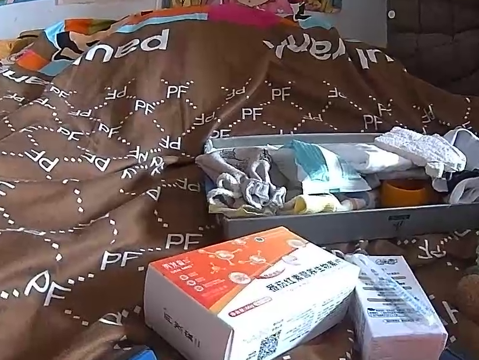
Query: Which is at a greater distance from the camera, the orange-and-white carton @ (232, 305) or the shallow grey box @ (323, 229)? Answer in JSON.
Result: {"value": "shallow grey box"}
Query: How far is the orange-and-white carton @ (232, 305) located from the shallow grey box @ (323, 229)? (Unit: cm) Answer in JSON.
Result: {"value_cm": 18.9}
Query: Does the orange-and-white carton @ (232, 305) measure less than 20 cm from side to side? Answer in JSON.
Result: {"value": true}
